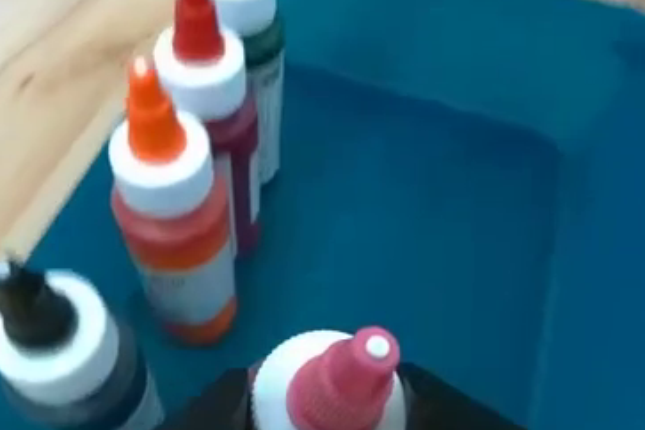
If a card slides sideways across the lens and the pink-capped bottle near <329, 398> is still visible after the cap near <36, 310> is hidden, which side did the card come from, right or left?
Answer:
Left
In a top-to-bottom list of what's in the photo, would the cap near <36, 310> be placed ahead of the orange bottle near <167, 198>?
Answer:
No
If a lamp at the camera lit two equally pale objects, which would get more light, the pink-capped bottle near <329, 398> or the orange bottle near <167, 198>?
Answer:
The pink-capped bottle
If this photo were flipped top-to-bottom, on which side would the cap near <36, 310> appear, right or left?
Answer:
Left
